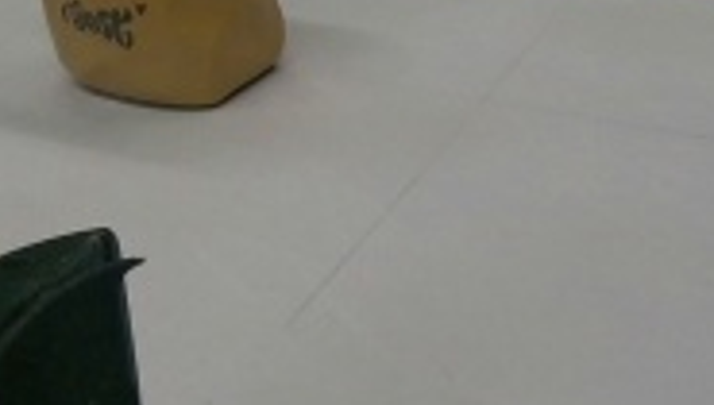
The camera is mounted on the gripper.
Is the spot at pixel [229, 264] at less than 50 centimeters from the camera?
yes
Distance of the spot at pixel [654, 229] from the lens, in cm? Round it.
roughly 23 centimeters
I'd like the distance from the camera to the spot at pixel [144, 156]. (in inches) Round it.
roughly 11 inches
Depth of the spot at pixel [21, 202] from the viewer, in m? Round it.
roughly 0.27 meters
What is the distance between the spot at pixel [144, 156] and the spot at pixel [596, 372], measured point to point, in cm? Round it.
roughly 17 centimeters
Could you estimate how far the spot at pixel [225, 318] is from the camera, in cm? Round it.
roughly 21 centimeters
